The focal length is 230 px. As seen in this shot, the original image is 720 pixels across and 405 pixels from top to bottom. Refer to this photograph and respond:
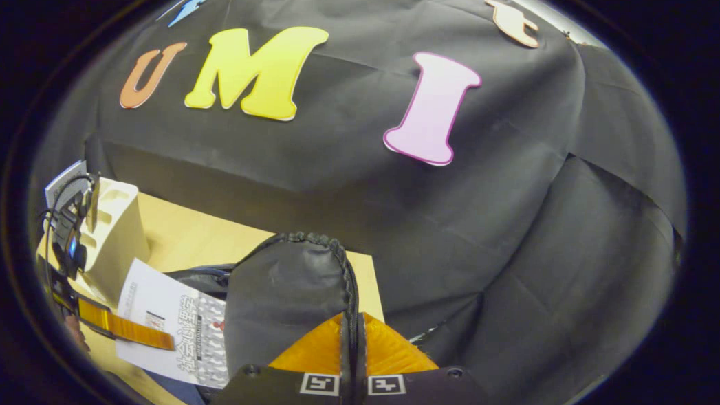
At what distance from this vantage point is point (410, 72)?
0.426 m

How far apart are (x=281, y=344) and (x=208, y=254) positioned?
0.493 meters

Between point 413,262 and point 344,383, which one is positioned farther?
point 413,262

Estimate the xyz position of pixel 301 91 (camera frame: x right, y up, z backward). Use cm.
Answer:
(-12.9, 30.1, -46.0)

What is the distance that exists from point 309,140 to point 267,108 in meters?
0.145

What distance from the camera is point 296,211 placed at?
603 mm

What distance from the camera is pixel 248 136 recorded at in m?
0.504

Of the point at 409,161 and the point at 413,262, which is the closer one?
the point at 409,161

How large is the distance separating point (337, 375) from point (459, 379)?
0.049m

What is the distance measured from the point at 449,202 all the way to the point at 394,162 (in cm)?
19.2

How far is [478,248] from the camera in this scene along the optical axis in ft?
2.022

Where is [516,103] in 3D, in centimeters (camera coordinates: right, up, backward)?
(41.5, 32.4, -44.7)

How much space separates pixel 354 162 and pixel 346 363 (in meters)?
0.493

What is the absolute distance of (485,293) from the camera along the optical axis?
650 mm

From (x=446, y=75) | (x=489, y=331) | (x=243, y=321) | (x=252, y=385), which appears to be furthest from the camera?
(x=489, y=331)

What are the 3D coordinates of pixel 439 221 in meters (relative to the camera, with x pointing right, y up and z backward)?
(0.220, -0.054, -0.601)

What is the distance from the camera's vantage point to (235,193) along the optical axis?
56.9 cm

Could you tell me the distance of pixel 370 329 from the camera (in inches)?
4.25

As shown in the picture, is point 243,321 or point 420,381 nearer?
point 420,381

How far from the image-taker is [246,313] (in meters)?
0.134

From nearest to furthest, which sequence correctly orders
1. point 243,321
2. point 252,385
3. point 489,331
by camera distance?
point 252,385 < point 243,321 < point 489,331

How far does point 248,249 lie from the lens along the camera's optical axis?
554mm

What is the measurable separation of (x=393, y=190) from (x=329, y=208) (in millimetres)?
176
